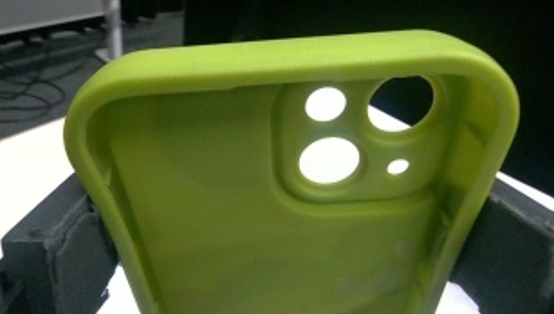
Which of the two, the spot at (526, 73) or the spot at (186, 103), is further from the camera?
A) the spot at (526, 73)
B) the spot at (186, 103)
Answer:
A
Which of the two, the spot at (56, 83) or the spot at (370, 60), is further from the camera?
A) the spot at (56, 83)
B) the spot at (370, 60)
Answer:
A
Which of the two, the spot at (208, 278) or the spot at (520, 38), is further from the camera?
A) the spot at (208, 278)
B) the spot at (520, 38)
Answer:
B
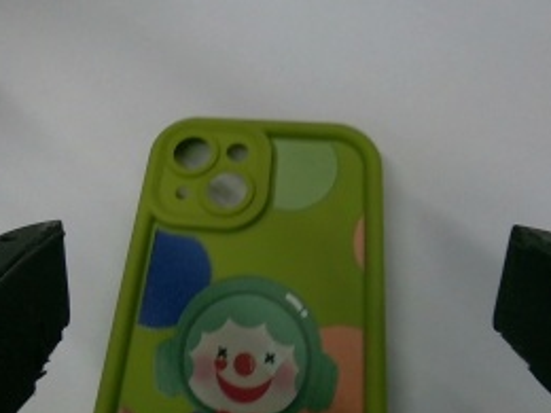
Which of the two, the spot at (37, 316) or the spot at (435, 123), is further from the camera?
A) the spot at (435, 123)
B) the spot at (37, 316)
Answer:
A
Which of the two, the spot at (378, 5) or the spot at (92, 248), is further from the camera?
A) the spot at (378, 5)
B) the spot at (92, 248)
Answer:
A
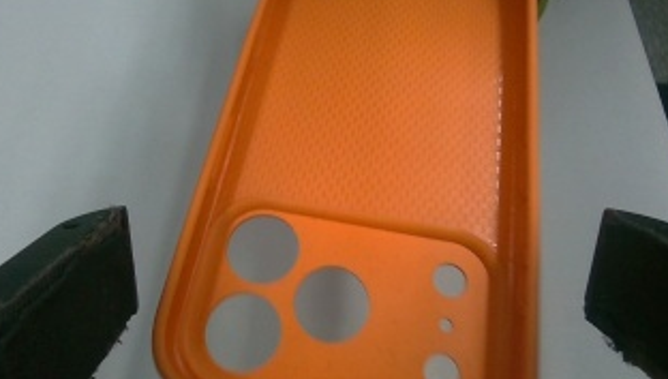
Which of the two, the spot at (412, 144) or the spot at (88, 292), is further from the camera?
A) the spot at (412, 144)
B) the spot at (88, 292)
Answer:
A
Which of the two, the spot at (386, 273) or the spot at (609, 123), is further from the camera?
A) the spot at (609, 123)
B) the spot at (386, 273)
Answer:
A
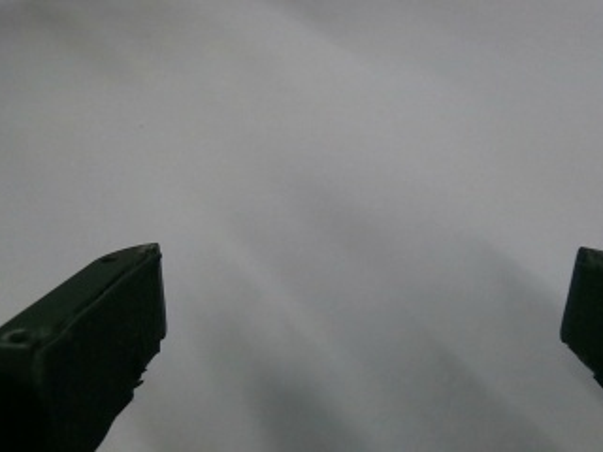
Which of the two, the spot at (138, 217) or the spot at (375, 358), is further from the camera?
A) the spot at (375, 358)
B) the spot at (138, 217)
Answer:
B
Which of the two, the spot at (575, 290) or the spot at (592, 228), is further from the camera?
A) the spot at (575, 290)
B) the spot at (592, 228)
Answer:
B
